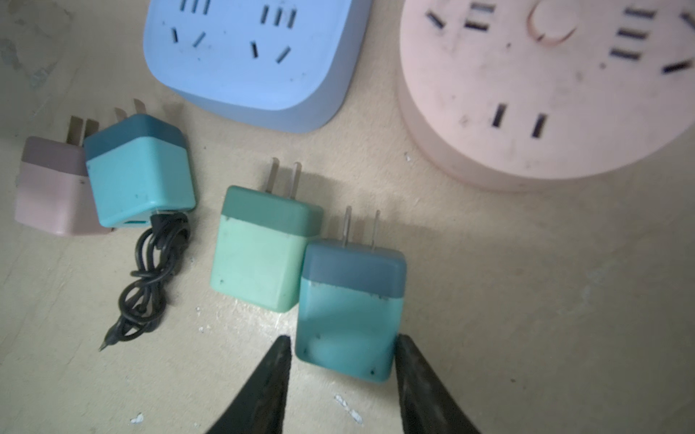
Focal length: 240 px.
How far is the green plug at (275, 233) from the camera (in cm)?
10.7
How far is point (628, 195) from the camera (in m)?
0.099
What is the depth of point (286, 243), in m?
0.100
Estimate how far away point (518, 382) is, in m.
0.104
